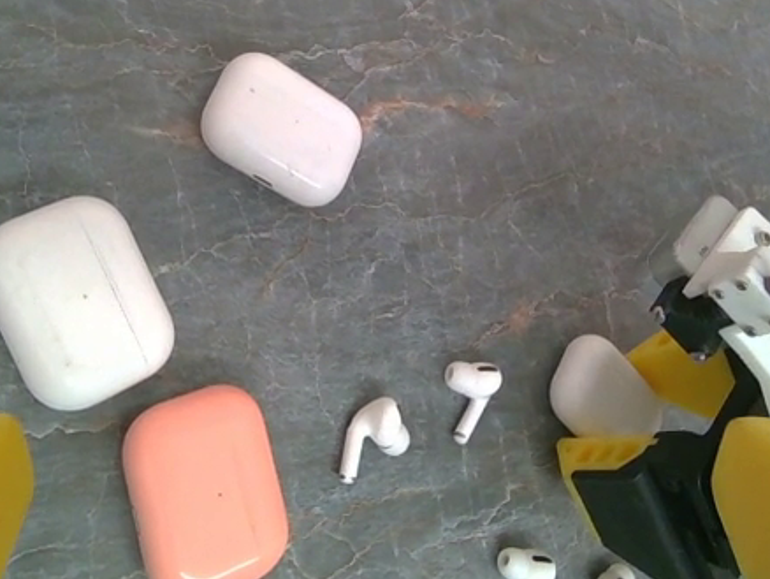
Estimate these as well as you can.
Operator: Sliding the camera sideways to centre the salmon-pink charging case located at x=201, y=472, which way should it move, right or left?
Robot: Left.
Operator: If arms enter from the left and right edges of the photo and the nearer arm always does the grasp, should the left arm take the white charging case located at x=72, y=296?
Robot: Yes.
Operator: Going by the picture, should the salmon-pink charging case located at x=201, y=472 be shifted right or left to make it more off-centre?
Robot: Left.
